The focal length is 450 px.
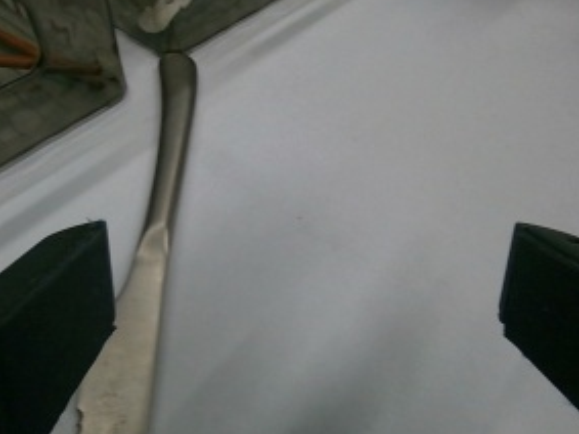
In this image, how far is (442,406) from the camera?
0.134 metres

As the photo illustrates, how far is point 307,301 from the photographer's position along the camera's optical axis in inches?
5.87

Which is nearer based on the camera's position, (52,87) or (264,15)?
(52,87)

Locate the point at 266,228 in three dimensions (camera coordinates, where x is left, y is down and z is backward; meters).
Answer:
(0.009, 0.004, -0.165)

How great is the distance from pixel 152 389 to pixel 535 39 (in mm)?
273

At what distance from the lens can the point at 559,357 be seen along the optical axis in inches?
3.15

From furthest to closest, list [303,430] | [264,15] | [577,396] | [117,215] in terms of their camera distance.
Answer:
[264,15] → [117,215] → [303,430] → [577,396]

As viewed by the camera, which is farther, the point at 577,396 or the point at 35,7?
the point at 35,7

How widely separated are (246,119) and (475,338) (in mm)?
126

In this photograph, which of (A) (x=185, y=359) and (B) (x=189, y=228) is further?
(B) (x=189, y=228)

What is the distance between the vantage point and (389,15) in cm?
26.4

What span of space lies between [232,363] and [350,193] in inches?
3.21

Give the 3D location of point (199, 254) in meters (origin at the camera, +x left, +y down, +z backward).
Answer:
(0.032, 0.013, -0.156)

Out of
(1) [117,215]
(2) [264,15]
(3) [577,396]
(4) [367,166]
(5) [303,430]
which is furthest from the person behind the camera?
(2) [264,15]

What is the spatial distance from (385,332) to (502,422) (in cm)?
4.1

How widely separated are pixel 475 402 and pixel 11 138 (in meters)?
0.185

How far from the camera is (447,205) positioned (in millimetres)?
180

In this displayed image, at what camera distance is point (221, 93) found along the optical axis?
0.682 feet

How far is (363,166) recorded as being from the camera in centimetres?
18.8

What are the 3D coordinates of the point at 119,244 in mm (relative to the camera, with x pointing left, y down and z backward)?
(60, 10, -155)

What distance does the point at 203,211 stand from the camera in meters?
0.167

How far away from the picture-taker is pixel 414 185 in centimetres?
18.5

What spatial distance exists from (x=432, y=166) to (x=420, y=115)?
0.033 m
